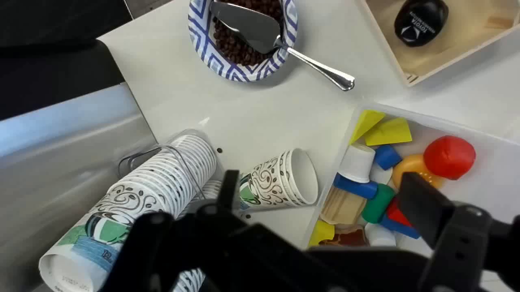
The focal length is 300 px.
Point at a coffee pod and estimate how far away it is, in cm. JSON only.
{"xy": [358, 163], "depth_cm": 42.7}
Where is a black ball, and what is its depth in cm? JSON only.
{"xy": [420, 20], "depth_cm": 34.0}
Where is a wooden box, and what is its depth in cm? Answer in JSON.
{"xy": [473, 34], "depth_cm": 36.9}
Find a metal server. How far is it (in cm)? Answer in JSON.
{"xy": [248, 26], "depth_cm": 40.6}
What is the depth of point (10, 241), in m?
0.320
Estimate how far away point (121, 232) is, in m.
0.311
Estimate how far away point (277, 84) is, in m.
0.456
